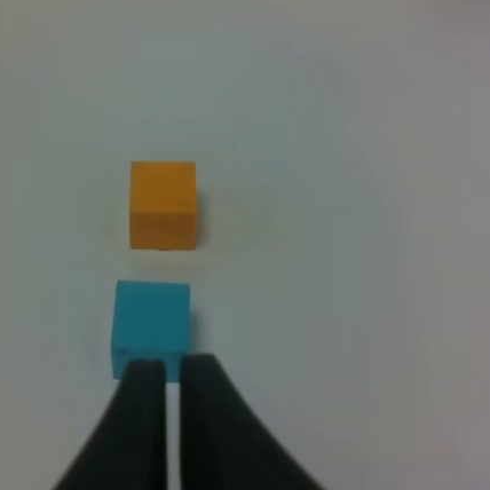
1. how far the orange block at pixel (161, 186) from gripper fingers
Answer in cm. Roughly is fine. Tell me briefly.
approx 31 centimeters
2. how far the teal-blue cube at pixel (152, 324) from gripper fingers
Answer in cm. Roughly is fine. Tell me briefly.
My estimate: 25 centimeters.
